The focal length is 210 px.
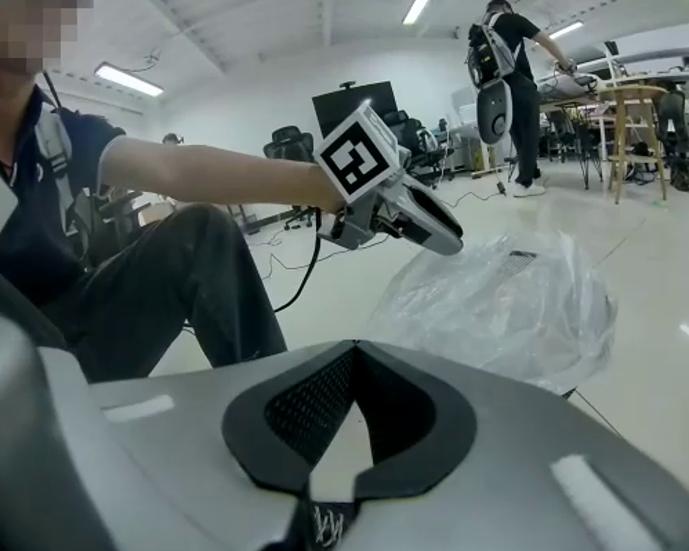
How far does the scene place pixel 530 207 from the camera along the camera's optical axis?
1.01 metres

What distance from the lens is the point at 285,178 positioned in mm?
234

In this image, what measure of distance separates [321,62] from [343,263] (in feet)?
12.04

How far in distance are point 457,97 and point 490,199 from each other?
2909 mm

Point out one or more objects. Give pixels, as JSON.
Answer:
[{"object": "bag", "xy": [504, 298]}]

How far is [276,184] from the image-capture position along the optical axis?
9.32 inches

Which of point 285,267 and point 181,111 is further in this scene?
point 181,111

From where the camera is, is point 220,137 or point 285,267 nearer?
point 285,267

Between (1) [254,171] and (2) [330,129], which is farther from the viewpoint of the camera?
(2) [330,129]

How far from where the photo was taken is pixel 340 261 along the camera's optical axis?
1140 mm

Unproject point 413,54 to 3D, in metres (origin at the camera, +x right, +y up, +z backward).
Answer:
(1.184, 3.879, -2.349)

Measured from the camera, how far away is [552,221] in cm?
77.3

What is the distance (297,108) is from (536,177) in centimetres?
341.4

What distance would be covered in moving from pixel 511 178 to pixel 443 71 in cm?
275.7

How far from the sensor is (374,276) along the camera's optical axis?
2.890 feet

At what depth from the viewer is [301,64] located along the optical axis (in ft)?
7.82

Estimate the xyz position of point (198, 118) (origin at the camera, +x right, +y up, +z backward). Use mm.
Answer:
(-2546, 2532, -2528)

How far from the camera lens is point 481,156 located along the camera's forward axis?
2.41 meters
